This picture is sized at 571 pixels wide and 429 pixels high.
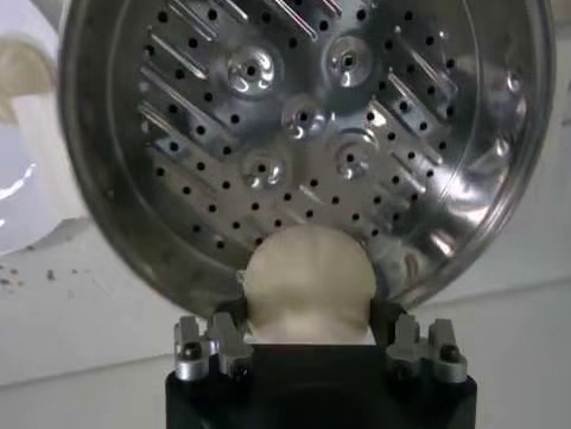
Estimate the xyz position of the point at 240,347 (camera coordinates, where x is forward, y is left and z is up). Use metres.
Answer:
(0.159, 0.018, -0.054)

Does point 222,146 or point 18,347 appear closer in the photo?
point 222,146

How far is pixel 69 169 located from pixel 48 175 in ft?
0.12

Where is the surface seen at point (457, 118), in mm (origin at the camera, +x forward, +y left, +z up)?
(305, -136, 76)

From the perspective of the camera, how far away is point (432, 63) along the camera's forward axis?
0.951 feet

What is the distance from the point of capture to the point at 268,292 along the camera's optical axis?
0.22 m

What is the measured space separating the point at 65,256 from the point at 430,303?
49.7cm

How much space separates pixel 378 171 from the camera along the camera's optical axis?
0.32m

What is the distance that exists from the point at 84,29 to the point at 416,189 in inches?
10.12

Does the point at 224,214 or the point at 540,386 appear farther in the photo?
the point at 540,386

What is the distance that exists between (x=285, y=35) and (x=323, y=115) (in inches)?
2.48

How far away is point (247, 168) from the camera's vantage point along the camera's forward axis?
1.008 feet

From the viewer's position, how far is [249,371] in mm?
153

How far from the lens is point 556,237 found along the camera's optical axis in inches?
21.66

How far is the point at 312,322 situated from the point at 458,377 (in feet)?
0.28

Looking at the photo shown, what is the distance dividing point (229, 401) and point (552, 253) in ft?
1.94

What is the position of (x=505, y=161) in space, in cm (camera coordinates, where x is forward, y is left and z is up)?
(27.1, -15.5, 3.8)

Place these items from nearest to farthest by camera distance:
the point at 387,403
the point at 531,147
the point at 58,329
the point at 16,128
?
the point at 387,403
the point at 531,147
the point at 16,128
the point at 58,329

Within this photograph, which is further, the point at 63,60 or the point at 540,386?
the point at 540,386

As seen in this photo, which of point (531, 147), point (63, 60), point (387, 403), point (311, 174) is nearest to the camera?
point (387, 403)

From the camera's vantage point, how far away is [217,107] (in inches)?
11.36

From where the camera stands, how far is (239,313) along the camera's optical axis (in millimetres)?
215

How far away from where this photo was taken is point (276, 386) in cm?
14.3
